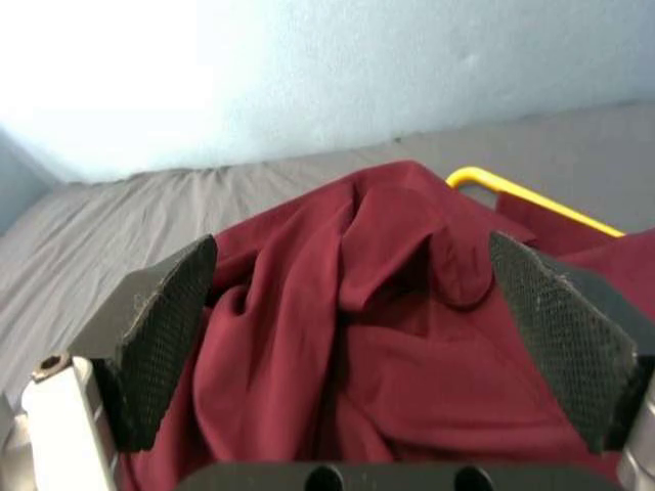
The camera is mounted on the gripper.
Query: Please verify whether the lens is less than 1 inch from pixel (542, 270). (Y/N)
Result: N
Query: Please verify whether the lens is less than 10 inches from pixel (568, 91). (Y/N)
Result: N
Query: Please verify whether the lens is less than 10 inches from pixel (580, 30). (Y/N)
Result: N
Query: Please verify whether the lens is less than 4.3 inches from pixel (440, 241). (Y/N)
Result: N
